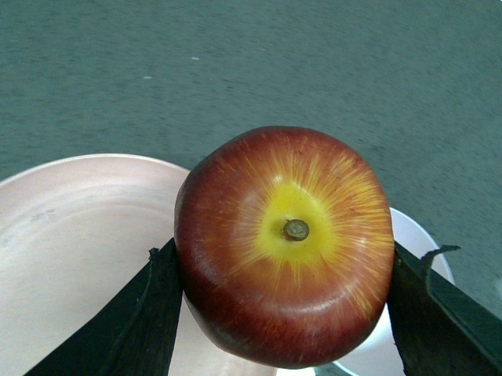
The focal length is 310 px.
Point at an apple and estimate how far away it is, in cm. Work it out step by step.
Position in the image: (285, 242)
Edges: (179, 265), (391, 228)
Size in pixels = √((391 − 179)² + (265 − 228)²) = 215 px
Physical size ≈ 6.1 cm
Distance from the camera = focal length × physical size / size in pixels = 310 × 6.1 / 215 = 8.8 cm
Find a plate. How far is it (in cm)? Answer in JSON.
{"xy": [82, 218], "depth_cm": 22.1}
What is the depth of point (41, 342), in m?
0.190
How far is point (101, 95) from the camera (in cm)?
27.0
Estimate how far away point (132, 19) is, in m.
0.311
